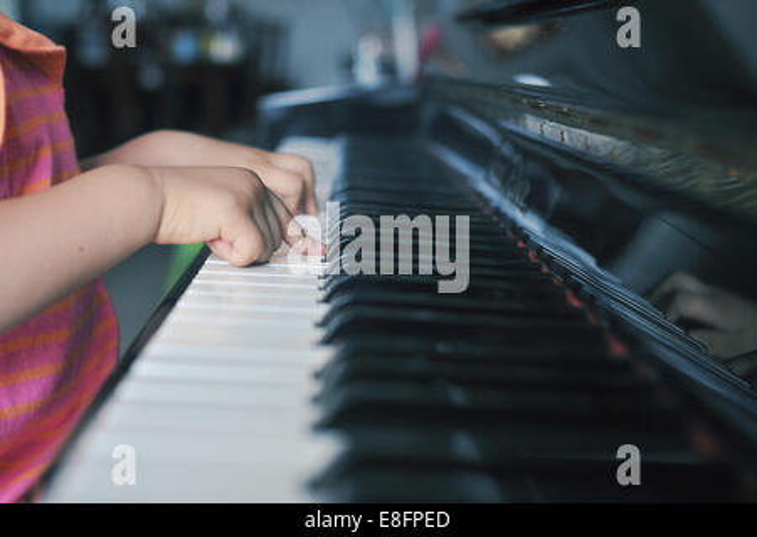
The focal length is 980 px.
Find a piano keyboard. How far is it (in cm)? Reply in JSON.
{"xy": [394, 376], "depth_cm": 26.1}
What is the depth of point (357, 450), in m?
0.238
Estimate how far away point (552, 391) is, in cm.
25.8
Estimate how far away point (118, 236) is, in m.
0.306
